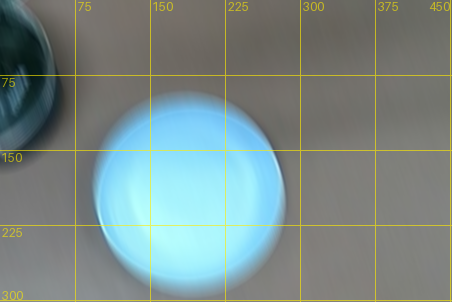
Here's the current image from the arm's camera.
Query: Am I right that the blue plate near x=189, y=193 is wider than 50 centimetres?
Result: no
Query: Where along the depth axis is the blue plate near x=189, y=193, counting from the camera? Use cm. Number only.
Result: 63.6
